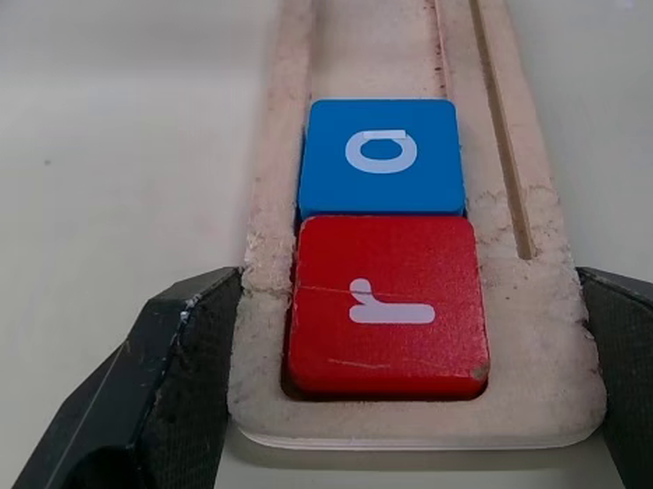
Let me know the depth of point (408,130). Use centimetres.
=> 11.5
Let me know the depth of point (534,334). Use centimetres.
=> 9.2
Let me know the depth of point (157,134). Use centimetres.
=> 13.5
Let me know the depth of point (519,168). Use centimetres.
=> 11.3
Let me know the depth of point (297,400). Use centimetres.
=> 8.9
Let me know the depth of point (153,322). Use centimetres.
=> 7.7
